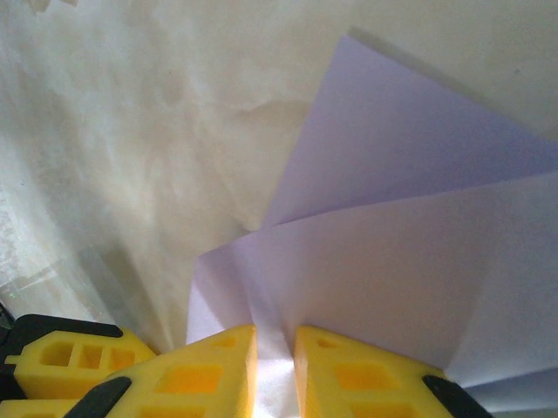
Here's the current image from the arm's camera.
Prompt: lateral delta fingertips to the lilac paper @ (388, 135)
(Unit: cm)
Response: 1.9 cm right or so.

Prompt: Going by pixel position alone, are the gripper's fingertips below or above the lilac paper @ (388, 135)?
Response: In the photo, the gripper's fingertips are below the lilac paper @ (388, 135).

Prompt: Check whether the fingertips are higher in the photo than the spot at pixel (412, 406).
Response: Yes.

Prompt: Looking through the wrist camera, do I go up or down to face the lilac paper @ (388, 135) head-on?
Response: It has to go up to point at the lilac paper @ (388, 135).

